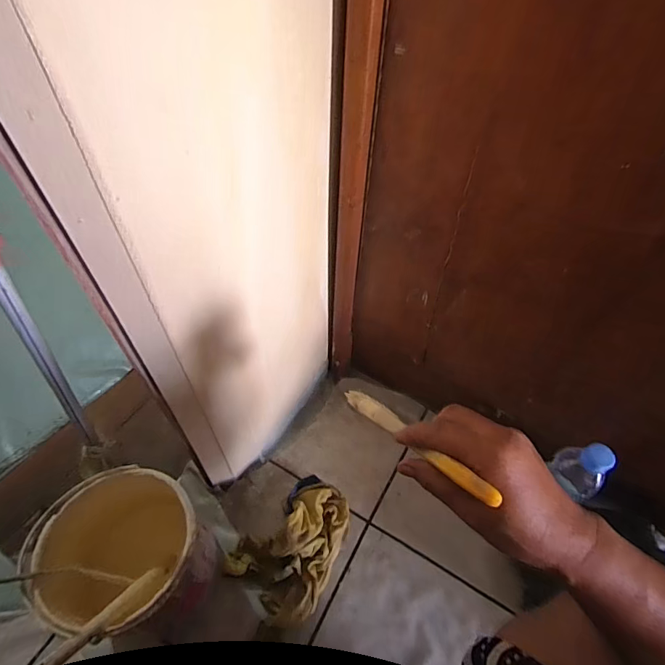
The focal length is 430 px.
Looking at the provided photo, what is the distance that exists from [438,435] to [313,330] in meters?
0.435

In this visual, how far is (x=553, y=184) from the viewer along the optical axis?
397 millimetres

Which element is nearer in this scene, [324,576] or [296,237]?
[296,237]

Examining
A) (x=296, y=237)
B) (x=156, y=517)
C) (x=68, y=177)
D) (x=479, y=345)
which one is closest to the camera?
(x=68, y=177)

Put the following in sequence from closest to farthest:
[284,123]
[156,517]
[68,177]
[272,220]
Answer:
[68,177]
[284,123]
[272,220]
[156,517]

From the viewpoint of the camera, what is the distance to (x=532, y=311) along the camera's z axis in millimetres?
514

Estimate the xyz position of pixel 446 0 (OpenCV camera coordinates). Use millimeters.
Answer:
(93, -271, 348)

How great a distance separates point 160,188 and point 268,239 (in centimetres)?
16.7

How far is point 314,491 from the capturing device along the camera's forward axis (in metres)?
0.698

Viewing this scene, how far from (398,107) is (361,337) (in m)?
0.411

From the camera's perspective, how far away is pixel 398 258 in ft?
1.895

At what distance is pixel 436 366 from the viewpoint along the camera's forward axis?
2.292 feet

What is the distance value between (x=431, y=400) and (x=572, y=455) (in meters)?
0.256

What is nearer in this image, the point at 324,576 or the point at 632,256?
the point at 632,256

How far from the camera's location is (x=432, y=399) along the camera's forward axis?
787 millimetres

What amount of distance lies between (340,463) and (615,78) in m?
0.638

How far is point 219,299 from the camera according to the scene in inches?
16.91

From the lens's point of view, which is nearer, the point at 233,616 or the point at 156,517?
the point at 233,616

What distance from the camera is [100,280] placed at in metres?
0.326

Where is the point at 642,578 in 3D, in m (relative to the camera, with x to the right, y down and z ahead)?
(0.198, 0.157, 0.273)

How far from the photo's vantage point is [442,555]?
2.231 feet

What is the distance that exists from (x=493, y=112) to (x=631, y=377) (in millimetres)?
331

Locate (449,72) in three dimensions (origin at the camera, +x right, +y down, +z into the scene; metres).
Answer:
(0.106, -0.235, 0.387)
